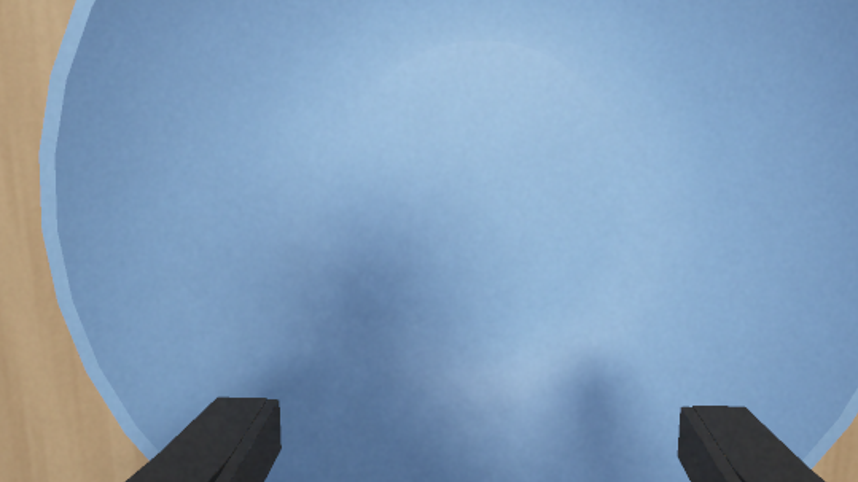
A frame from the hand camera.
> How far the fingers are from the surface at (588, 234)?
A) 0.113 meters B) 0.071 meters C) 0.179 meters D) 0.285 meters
B) 0.071 meters
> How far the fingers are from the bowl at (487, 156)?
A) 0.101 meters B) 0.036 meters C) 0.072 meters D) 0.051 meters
C) 0.072 meters
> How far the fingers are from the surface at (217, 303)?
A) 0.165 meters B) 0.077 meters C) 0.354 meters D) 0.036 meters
B) 0.077 meters
